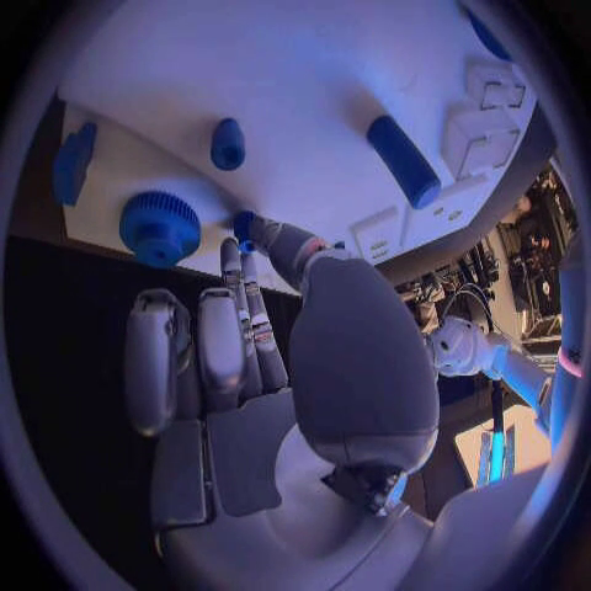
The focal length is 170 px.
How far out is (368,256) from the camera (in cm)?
22.7

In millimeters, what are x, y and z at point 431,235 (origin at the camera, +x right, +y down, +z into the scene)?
(231, -78, 209)

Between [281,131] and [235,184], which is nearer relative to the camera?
[281,131]

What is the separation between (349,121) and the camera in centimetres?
5.7

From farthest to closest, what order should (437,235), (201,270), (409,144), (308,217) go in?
(437,235) → (201,270) → (308,217) → (409,144)

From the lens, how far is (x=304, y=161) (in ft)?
0.253

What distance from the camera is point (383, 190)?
0.386 feet

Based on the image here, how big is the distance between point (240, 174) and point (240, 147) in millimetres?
30

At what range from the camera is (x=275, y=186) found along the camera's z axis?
0.092m

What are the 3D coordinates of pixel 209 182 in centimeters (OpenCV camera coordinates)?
(-4.7, -5.2, 8.1)

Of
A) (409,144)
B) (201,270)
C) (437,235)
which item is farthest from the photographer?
(437,235)

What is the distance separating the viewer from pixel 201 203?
0.307 ft

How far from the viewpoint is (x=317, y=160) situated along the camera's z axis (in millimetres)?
78

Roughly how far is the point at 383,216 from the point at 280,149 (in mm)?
128

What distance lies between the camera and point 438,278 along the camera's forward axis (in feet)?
3.154

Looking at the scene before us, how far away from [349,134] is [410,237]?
193 millimetres

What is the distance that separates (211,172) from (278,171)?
1.41 inches

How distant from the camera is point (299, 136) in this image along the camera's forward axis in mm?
62

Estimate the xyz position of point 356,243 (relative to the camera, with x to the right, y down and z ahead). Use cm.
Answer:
(8.0, -5.1, 19.1)

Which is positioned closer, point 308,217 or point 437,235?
point 308,217

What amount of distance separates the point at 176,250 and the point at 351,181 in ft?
0.412

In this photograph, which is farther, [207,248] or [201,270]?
[201,270]

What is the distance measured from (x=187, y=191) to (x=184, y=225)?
1.9cm
